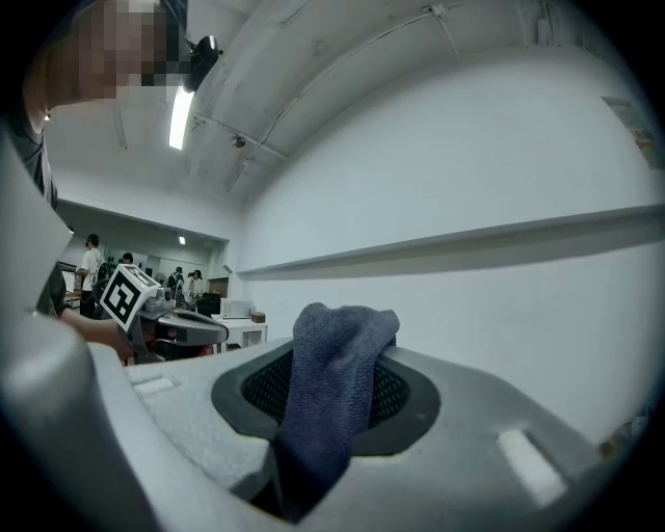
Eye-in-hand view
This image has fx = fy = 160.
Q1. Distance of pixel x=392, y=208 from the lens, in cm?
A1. About 84.4 centimeters from the camera.

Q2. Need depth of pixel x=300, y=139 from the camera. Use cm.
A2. The depth is 178.1 centimeters.

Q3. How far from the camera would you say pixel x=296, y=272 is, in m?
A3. Close to 1.634 meters.

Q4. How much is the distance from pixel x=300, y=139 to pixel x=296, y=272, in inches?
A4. About 69.8 inches apart.

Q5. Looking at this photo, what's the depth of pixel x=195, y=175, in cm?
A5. 235.7 centimeters from the camera.

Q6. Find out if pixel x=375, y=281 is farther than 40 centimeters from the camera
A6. yes

